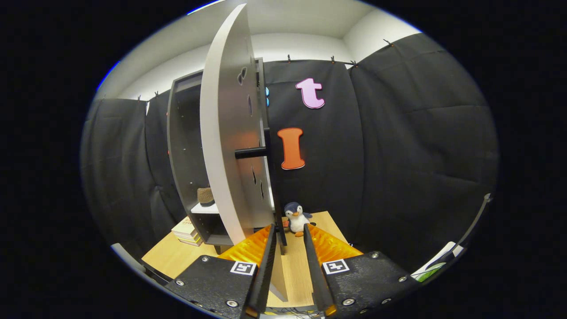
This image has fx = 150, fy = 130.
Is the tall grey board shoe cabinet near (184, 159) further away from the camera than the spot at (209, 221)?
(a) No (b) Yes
a
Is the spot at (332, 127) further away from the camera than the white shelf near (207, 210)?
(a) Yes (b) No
a
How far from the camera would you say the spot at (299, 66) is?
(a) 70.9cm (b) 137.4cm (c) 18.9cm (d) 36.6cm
a
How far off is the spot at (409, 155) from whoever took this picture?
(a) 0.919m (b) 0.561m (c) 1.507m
b
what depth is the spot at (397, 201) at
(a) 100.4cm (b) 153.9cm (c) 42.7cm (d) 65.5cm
d
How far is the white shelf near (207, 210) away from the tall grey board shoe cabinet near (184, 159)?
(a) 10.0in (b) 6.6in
a
